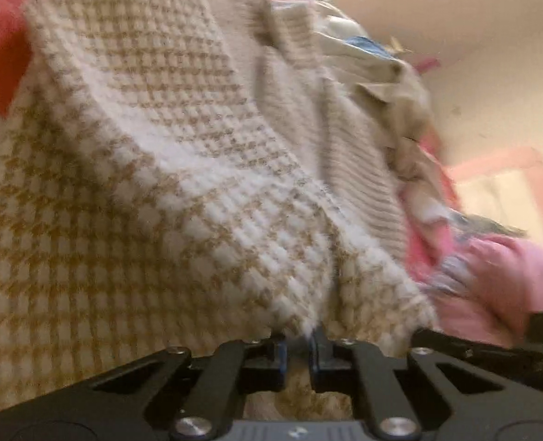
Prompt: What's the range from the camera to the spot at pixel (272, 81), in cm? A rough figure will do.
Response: It's roughly 32 centimetres from the lens.

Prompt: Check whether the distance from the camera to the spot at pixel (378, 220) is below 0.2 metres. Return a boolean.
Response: false

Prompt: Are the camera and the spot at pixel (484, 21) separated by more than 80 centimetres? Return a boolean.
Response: true

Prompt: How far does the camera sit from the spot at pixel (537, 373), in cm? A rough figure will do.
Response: Roughly 15 centimetres from the viewpoint.

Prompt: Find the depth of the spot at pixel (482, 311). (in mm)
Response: 491 millimetres.

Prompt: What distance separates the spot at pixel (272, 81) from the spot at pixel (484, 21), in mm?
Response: 1967 millimetres

